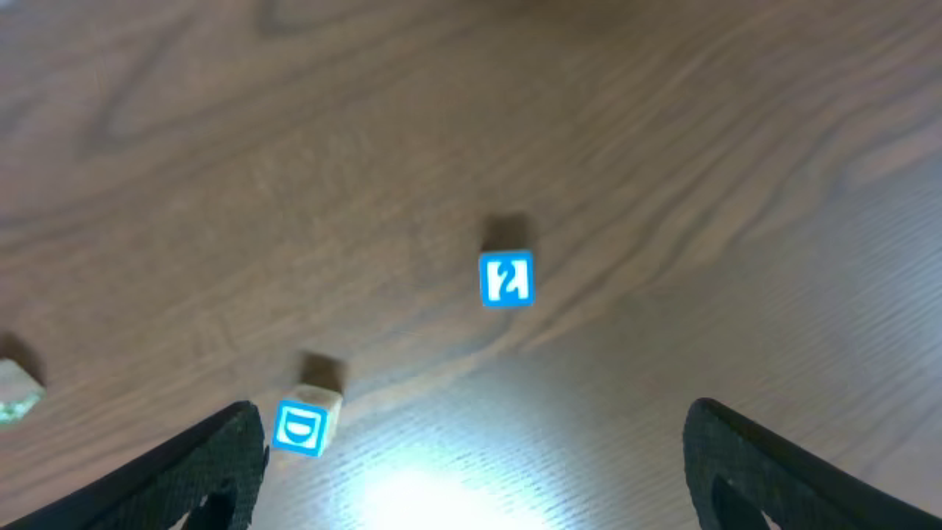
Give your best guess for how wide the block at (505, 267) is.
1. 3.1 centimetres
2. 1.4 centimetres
1
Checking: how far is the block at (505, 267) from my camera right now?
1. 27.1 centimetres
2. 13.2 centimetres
1
